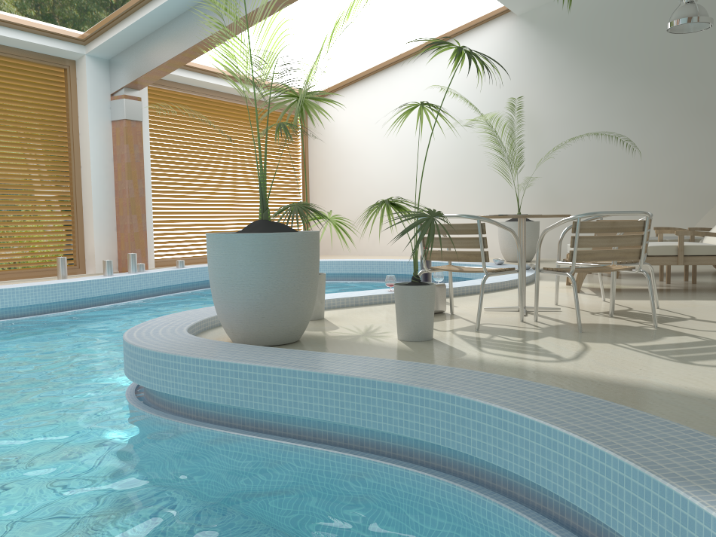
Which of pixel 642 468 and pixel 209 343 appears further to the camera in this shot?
pixel 209 343

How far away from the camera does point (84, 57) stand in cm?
931

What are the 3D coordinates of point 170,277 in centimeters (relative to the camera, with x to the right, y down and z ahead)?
(-253, 12, 907)

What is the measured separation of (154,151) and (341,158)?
398 cm

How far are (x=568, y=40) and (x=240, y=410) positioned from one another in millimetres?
9807

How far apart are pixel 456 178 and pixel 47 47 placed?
6.88 metres

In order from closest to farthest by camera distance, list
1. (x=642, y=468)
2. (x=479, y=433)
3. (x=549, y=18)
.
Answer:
(x=642, y=468) < (x=479, y=433) < (x=549, y=18)

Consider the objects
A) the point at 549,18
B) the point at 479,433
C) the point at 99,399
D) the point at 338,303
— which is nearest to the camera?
the point at 479,433

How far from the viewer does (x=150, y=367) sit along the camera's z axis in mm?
3363

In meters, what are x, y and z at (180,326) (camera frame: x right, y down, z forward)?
(-1.08, 0.35, 4.07)

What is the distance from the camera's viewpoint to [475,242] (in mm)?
4275

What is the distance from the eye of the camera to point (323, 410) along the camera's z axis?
2783mm

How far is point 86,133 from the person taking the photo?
940 cm

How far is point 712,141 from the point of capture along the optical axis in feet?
32.5

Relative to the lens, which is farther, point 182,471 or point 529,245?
point 529,245

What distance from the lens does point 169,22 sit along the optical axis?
890 centimetres

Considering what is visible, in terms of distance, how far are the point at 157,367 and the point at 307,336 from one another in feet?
3.42

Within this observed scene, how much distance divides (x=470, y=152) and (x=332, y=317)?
7.84 meters

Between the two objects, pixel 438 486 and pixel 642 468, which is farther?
pixel 438 486

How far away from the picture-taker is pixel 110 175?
9.67m

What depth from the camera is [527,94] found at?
11.4 meters

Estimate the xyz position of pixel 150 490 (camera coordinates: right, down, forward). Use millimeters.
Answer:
(-750, 803, 2423)

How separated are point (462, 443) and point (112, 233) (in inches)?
331
